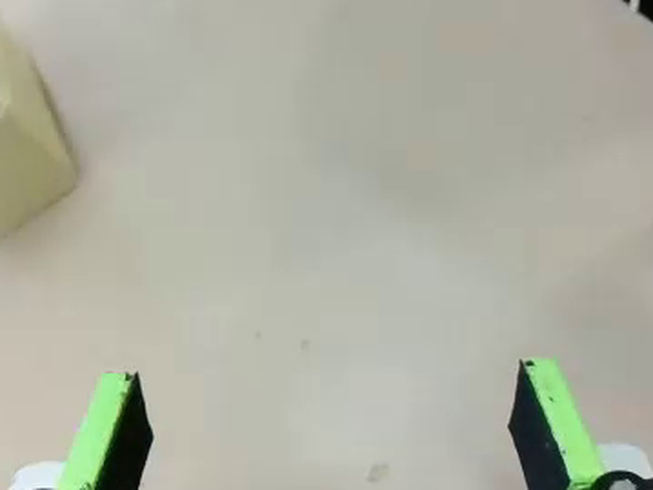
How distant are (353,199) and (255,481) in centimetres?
16.7

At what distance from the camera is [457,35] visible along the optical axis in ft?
1.375

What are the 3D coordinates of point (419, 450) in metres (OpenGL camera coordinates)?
(0.047, -0.102, -0.317)

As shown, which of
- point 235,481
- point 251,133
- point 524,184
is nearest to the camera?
point 235,481

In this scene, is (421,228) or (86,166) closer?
(421,228)

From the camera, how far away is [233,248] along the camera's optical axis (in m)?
0.386

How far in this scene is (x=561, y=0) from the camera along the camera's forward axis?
1.364 feet

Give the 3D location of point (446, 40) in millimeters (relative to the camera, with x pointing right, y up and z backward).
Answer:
(80, 133, -419)

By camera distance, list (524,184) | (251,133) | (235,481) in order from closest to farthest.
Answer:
(235,481) < (524,184) < (251,133)

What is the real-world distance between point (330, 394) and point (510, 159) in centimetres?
16.8

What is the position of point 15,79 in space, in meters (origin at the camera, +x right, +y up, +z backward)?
(-0.207, 0.109, -0.399)

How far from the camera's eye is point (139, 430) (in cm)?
13.4

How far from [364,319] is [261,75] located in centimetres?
18.7

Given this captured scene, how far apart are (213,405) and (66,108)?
25.9cm

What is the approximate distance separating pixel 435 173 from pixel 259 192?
106 mm

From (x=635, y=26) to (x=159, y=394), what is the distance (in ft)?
1.246

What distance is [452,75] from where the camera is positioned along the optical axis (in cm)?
40.7

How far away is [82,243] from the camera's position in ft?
1.341

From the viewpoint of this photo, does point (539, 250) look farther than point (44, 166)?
No

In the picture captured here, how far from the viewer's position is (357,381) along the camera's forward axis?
339mm

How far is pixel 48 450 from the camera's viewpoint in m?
0.354

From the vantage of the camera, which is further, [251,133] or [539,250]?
[251,133]

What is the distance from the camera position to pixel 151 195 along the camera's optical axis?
16.25 inches
